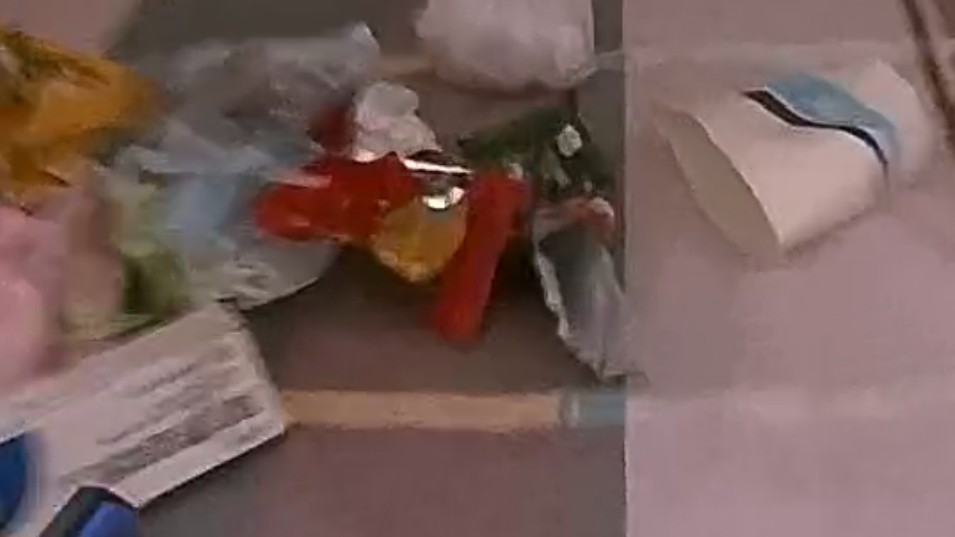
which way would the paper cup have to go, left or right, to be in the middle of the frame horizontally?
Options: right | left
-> left
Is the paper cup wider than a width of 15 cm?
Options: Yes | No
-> No
